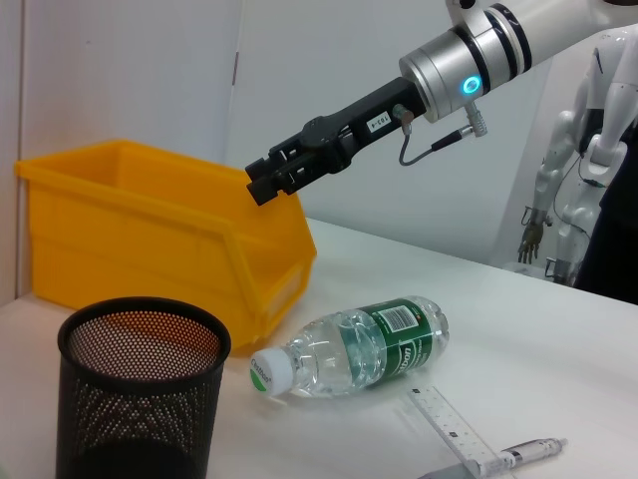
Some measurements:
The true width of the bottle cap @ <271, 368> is 0.029 m.
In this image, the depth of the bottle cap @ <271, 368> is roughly 0.405 m.
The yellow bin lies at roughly 0.451 m from the camera.
